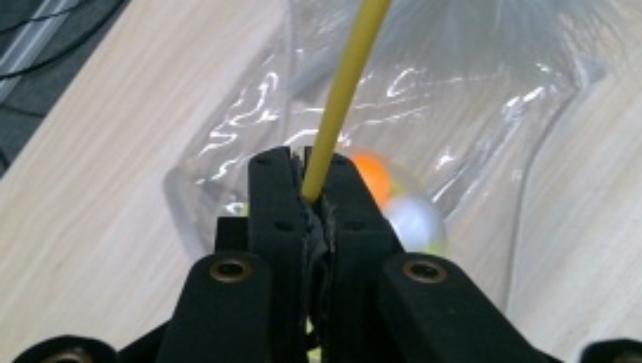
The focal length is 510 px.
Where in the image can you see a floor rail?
(46, 12)

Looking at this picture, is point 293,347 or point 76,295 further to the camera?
point 76,295

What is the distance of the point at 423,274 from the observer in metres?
0.08

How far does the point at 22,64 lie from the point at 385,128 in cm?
108.4

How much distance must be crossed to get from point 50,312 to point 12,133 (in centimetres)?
88.6

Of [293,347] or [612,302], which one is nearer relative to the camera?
[293,347]

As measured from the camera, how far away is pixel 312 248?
0.302 feet

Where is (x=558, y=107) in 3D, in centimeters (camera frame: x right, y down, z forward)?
(17.4, -5.6, 40.4)

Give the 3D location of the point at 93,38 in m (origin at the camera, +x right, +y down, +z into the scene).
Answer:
(-0.530, -0.333, 1.125)

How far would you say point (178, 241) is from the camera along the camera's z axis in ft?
1.39

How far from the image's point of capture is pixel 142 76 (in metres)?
0.44

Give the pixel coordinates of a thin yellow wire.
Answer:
[367, 36]

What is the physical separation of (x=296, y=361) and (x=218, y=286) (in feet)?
0.09

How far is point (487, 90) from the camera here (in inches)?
16.14

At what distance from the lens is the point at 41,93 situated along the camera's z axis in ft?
3.70

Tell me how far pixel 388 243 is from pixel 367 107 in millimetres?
338

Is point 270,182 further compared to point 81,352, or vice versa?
point 270,182

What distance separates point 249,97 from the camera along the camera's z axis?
0.43m

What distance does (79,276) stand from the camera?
1.403 feet
